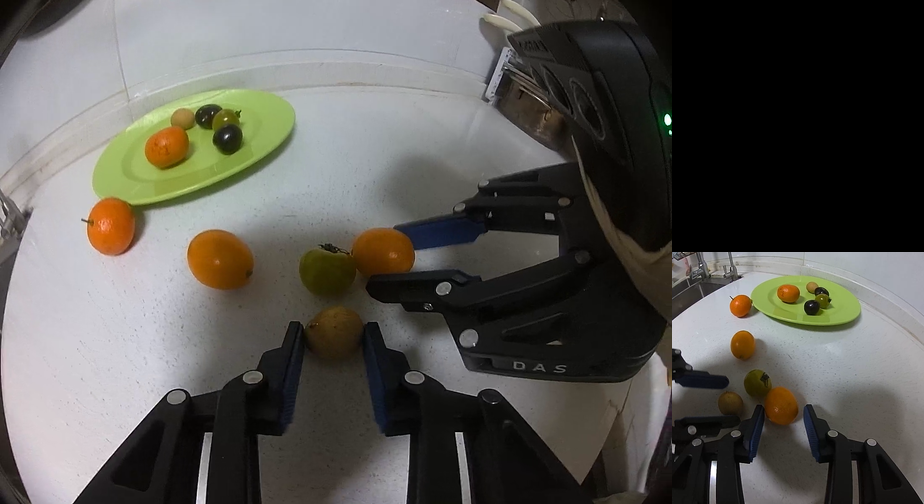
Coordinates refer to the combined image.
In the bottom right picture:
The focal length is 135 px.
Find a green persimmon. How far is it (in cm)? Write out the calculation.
Position in the image: (757, 383)
Edges: (749, 394), (765, 372)
Apparent size = sqrt((765 - 749)^2 + (394 - 372)^2) = 27 px
Real size ≈ 2.7 cm
Depth = focal length * real size / apparent size = 135 * 2.7 / 27 = 13.5 cm
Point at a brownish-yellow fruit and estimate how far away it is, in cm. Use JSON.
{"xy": [731, 403], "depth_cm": 11.4}
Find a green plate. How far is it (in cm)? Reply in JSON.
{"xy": [843, 318], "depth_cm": 18.6}
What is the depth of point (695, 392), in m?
0.142
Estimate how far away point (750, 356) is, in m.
0.169
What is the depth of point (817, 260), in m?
0.256
